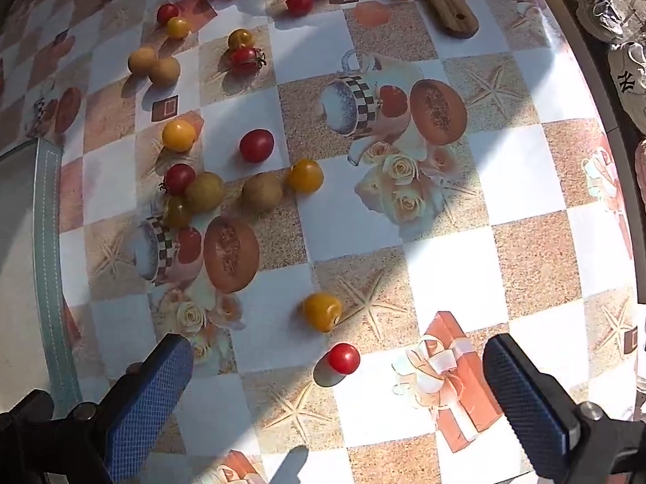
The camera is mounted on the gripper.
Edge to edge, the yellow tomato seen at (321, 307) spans 2.4 cm.
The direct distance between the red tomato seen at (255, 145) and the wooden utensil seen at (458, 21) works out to 18.7 cm.
